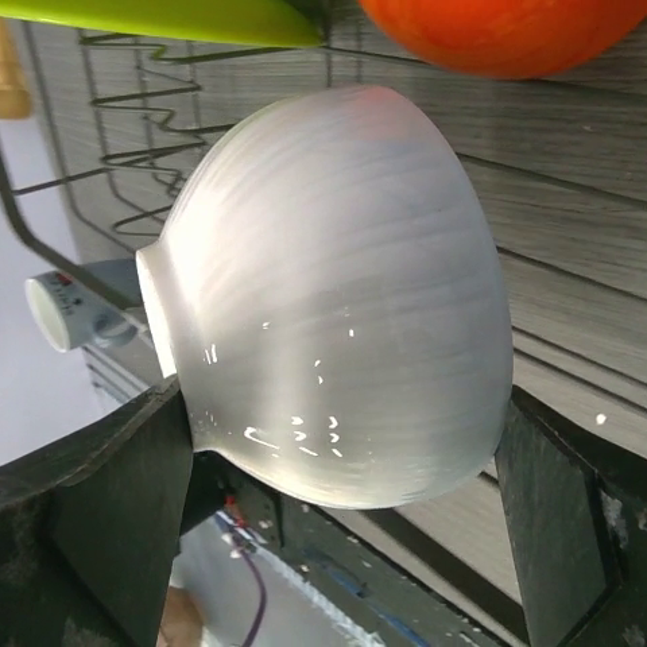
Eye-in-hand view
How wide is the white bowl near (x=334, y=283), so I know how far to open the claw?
To fit around the white bowl near (x=334, y=283), the fingers should spread 0.078 m.

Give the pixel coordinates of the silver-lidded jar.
I don't see a silver-lidded jar.

